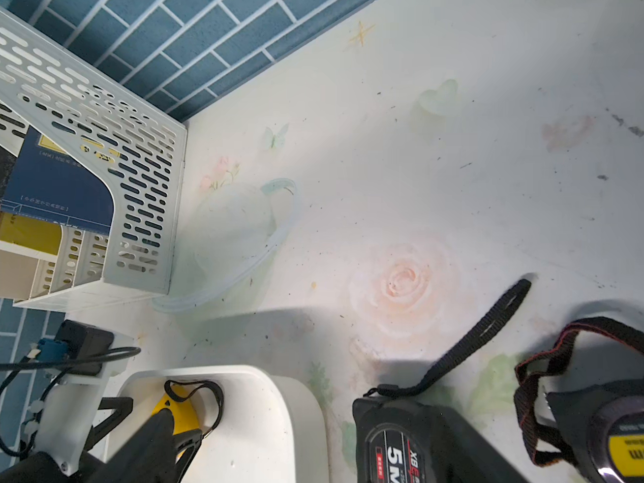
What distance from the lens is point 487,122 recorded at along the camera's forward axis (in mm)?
283

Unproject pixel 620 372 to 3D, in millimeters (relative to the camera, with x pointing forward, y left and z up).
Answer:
(206, -169, -69)

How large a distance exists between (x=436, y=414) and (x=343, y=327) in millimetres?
207

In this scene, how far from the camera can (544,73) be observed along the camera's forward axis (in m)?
0.270

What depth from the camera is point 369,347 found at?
0.934 feet

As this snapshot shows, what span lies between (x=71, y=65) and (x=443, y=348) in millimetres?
498

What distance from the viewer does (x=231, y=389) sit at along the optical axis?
1.132 feet

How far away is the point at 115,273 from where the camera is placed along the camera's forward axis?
0.393m

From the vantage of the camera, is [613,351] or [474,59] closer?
[613,351]

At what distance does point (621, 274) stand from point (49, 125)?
0.527 m

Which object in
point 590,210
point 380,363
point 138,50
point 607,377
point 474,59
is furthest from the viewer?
point 138,50

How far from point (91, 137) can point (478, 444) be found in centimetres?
47.9

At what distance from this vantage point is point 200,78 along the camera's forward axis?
508 millimetres

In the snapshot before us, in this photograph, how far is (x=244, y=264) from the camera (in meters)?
0.387

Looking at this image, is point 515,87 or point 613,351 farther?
point 515,87

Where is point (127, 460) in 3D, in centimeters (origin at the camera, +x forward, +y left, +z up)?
(7.2, 4.4, -4.6)

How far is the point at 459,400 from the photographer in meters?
0.242

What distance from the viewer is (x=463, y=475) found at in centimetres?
7.9

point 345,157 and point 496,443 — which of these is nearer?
point 496,443

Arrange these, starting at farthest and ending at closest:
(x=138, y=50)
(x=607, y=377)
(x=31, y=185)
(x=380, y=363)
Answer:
(x=138, y=50), (x=31, y=185), (x=380, y=363), (x=607, y=377)

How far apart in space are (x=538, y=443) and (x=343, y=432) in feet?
0.436

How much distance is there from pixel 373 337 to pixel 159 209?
35.0cm

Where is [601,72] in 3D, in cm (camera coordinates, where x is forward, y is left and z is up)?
(25.0, -19.6, 11.2)
